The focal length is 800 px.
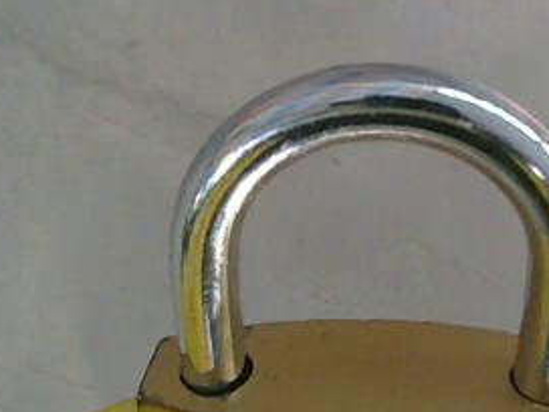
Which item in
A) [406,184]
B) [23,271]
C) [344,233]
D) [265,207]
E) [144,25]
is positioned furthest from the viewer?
[406,184]

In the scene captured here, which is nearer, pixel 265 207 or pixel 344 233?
pixel 265 207

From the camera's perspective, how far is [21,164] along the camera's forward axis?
0.276 metres

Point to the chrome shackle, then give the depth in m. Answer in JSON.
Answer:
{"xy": [380, 106], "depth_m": 0.073}

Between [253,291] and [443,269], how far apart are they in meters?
0.108

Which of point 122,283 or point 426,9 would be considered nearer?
point 122,283

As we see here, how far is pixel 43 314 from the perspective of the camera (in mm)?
275

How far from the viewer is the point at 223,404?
80mm

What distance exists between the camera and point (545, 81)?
1.461ft

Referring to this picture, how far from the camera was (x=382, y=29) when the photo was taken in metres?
0.377

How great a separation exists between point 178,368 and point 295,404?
14 mm

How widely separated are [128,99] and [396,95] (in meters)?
0.238

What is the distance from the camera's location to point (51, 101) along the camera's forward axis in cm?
28.4

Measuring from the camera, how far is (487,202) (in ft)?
1.324

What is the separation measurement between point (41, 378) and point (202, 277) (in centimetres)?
21.0

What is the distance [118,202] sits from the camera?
0.294 meters

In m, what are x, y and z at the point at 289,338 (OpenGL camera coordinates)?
(0.002, -0.015, -0.093)

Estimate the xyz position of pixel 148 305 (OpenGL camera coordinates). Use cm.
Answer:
(-4.4, -3.5, -29.6)
